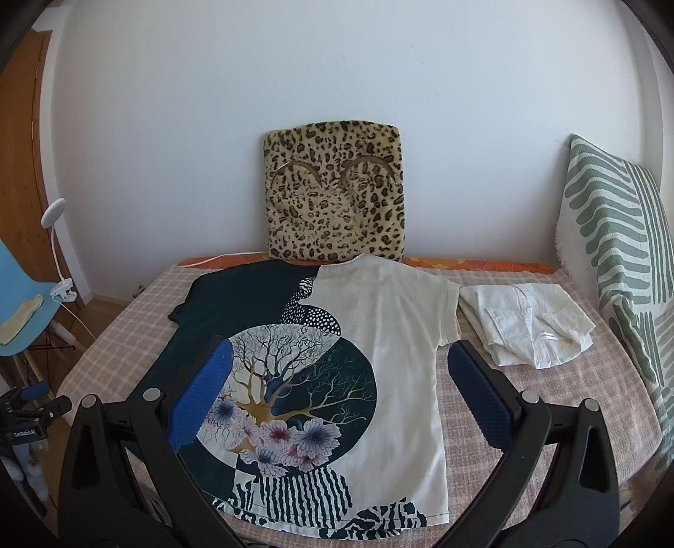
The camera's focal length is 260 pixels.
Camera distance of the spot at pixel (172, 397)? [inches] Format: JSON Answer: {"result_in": 2.4}
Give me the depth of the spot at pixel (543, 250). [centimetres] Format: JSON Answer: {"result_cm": 65.6}
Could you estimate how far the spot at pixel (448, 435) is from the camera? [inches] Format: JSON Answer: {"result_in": 9.8}
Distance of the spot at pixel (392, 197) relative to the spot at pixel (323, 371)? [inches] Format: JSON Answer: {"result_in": 16.7}
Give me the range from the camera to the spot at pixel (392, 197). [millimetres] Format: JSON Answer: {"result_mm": 595}
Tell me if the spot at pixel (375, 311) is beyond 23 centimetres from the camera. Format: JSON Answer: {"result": true}
